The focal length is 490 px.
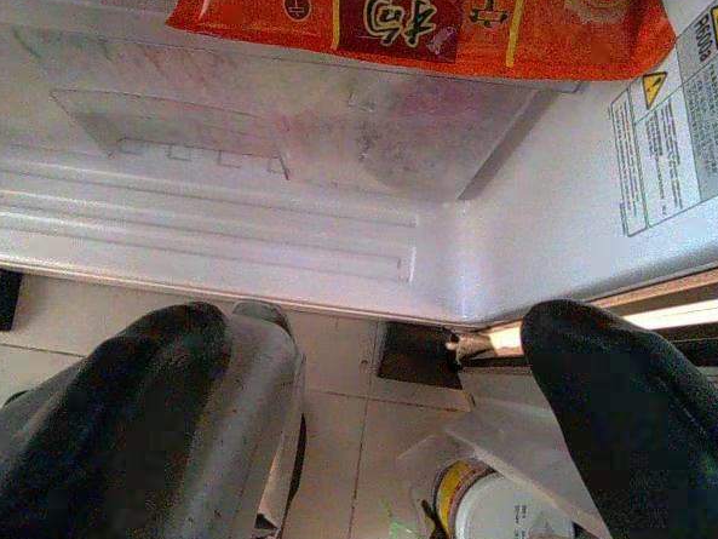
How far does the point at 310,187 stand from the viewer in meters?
0.457

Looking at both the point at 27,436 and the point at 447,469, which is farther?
the point at 447,469

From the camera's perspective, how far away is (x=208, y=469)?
0.096 metres

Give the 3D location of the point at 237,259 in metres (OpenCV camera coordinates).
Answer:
(-0.112, -0.009, 0.454)

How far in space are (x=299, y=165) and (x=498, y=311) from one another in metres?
0.210

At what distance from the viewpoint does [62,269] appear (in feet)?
1.538

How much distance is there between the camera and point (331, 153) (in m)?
0.398

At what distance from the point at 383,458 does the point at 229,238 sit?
12.11 inches

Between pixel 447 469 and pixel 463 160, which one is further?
pixel 447 469

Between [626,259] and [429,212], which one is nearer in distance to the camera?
[626,259]

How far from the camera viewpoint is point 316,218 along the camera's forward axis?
1.496 ft

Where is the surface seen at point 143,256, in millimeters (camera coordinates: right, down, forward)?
(-202, -12, 459)

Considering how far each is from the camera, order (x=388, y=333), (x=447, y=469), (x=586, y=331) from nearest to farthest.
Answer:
1. (x=586, y=331)
2. (x=447, y=469)
3. (x=388, y=333)

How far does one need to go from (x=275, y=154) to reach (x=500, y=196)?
7.73 inches

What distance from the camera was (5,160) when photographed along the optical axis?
474 mm

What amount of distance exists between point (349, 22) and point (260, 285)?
304 mm

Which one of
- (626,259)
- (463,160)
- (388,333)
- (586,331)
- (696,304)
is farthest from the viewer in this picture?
(388,333)

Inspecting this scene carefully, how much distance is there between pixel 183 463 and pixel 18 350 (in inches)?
23.87

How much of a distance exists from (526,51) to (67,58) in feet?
0.942

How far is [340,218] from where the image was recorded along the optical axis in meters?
0.455

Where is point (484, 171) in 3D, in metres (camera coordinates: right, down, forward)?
(0.097, -0.075, 0.378)

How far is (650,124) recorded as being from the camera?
0.618 feet

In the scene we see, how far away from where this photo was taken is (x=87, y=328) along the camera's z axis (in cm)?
55.6
